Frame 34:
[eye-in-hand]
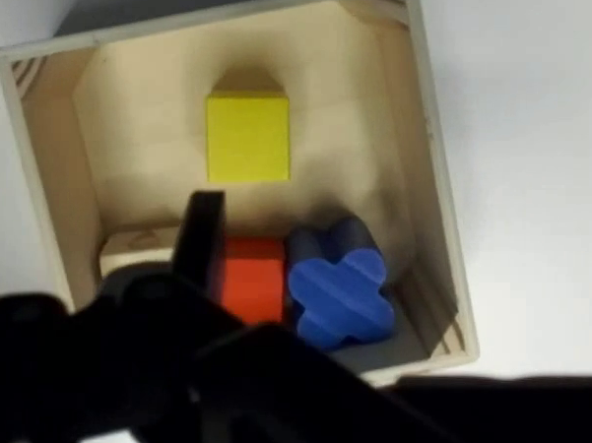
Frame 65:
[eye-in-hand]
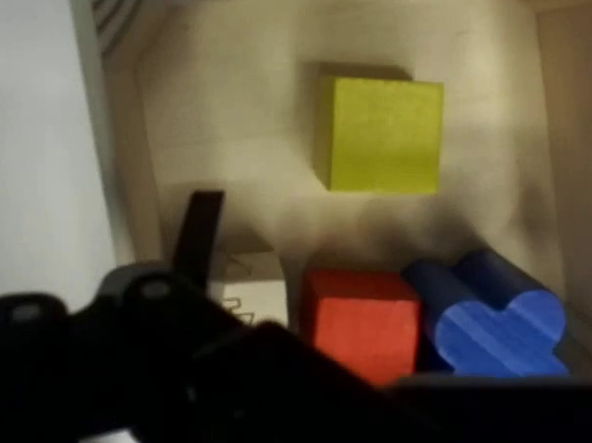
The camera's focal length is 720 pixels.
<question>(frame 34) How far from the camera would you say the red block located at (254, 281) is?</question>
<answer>approximately 26.6 cm</answer>
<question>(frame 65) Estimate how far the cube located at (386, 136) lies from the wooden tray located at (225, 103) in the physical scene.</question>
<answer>approximately 5.2 cm</answer>
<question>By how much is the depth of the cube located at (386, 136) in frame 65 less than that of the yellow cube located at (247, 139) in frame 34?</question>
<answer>6.7 cm</answer>
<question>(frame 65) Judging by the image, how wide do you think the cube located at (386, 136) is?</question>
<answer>approximately 3.0 cm</answer>
